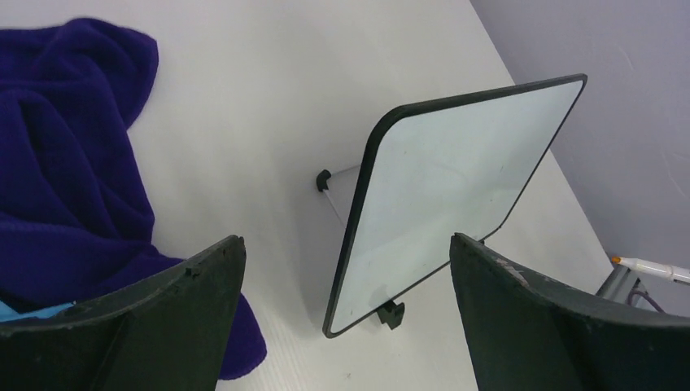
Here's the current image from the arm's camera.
The marker is at a depth of 0.23 m.
The distance from the fingertips to the whiteboard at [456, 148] is 0.13 m.
The marker lies to the gripper's right.
